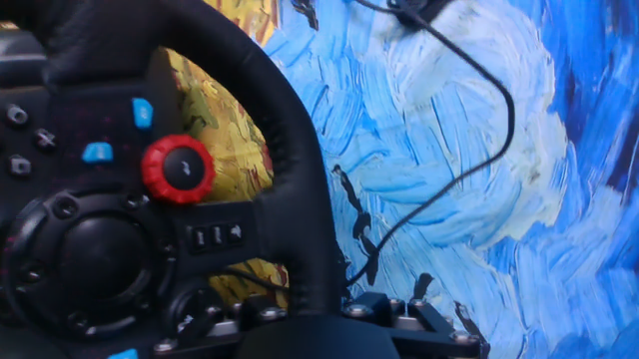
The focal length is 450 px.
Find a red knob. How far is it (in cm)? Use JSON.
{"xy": [178, 173], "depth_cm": 22.4}
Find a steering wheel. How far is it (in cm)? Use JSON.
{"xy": [101, 36], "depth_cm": 20.2}
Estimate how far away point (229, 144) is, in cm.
36.5
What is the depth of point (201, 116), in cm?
36.6
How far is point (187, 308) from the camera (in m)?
0.225
